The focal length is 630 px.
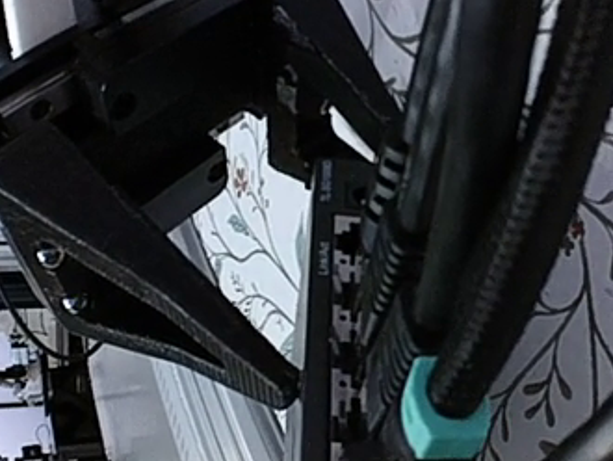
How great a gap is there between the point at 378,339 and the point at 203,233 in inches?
11.60

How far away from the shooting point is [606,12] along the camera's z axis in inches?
1.87

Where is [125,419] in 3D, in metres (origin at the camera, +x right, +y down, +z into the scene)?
(-0.203, 0.210, 0.670)

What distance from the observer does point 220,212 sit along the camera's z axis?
0.348 m

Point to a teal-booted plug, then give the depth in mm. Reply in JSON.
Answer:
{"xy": [443, 424], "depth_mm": 71}

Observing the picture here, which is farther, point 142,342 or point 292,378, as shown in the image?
point 142,342

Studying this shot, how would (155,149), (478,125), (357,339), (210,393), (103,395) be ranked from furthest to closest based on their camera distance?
(103,395) → (210,393) → (155,149) → (357,339) → (478,125)

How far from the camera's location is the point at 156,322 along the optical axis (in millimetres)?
148

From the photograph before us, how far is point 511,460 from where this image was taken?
151 millimetres

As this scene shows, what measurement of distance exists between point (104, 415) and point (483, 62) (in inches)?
34.22

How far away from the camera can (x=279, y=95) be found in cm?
18.9

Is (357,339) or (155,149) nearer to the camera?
(357,339)

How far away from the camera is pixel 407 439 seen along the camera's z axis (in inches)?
2.90

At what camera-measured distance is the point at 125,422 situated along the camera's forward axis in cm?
67.0

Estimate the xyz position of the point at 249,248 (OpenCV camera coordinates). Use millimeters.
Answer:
(-28, 9, 309)

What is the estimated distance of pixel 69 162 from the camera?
0.418 ft

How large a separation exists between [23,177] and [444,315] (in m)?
0.093

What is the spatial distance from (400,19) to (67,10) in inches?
3.96
